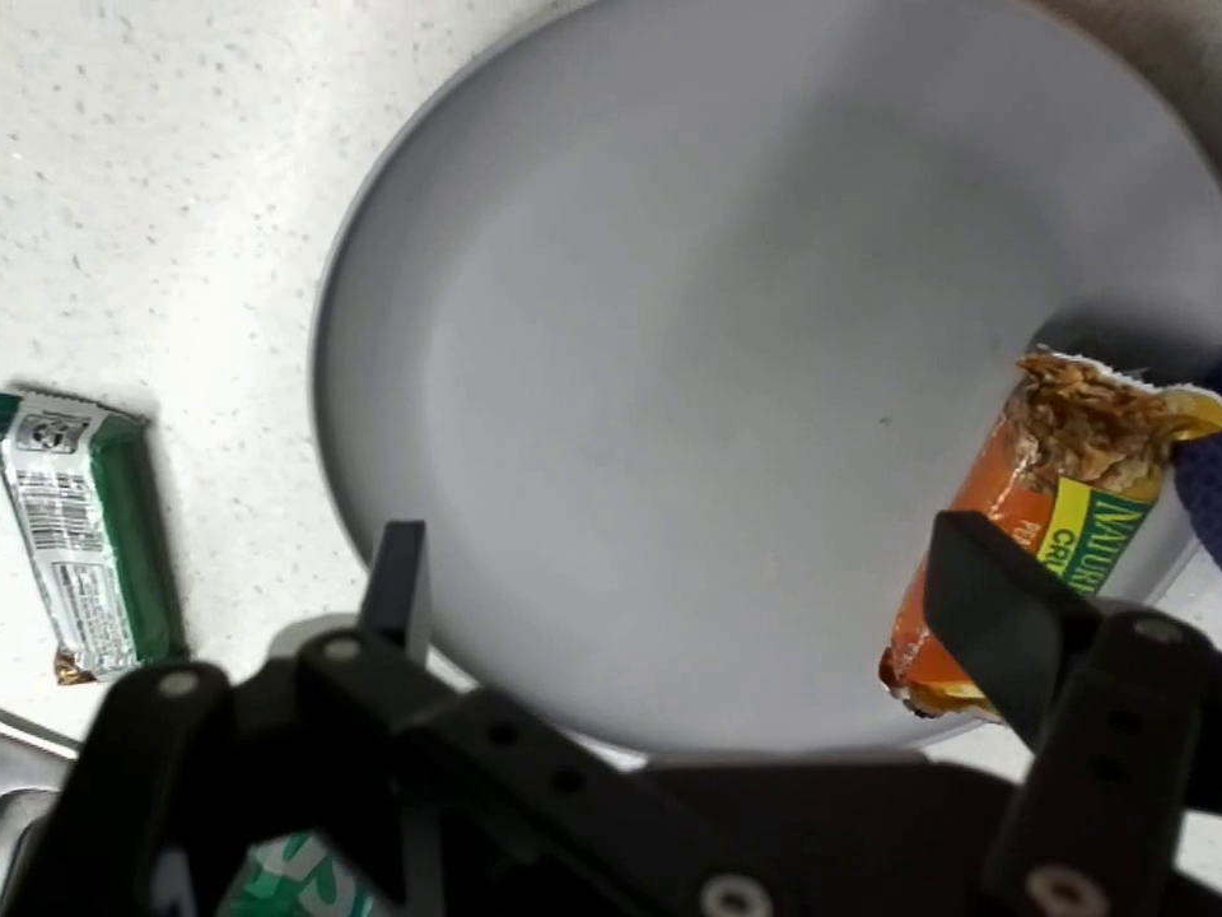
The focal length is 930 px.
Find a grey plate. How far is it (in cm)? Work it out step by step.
Pixel: (735, 220)
Edge pixels: (436, 98), (955, 488)
Size in pixels = sqrt((955 - 436)^2 + (488 - 98)^2) = 649 px
Real size: about 19.3 cm
Depth = focal length * real size / size in pixels = 930 * 19.3 / 649 = 27.7 cm
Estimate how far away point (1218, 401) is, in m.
0.233
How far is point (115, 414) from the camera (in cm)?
32.7
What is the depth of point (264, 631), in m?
0.369
